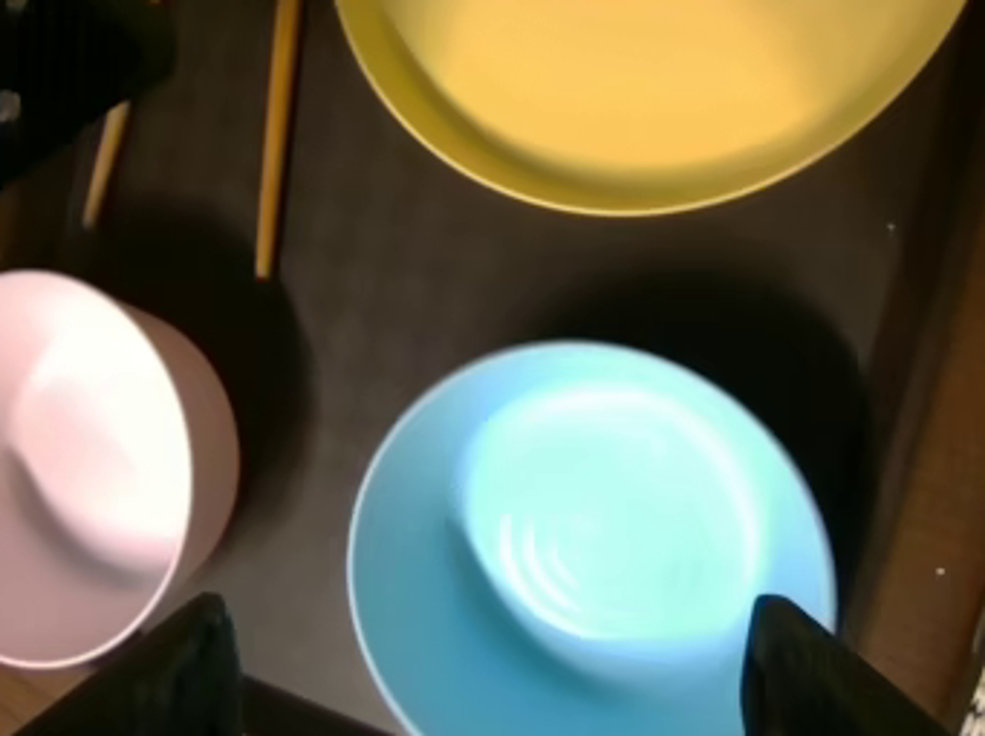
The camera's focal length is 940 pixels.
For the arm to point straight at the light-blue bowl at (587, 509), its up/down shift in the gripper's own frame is 3.4 inches down.
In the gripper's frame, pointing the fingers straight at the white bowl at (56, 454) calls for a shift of 5.9 inches to the left and 4.1 inches down.
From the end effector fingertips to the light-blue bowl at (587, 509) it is 7.0 inches.
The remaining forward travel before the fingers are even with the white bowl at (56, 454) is 8.3 inches.
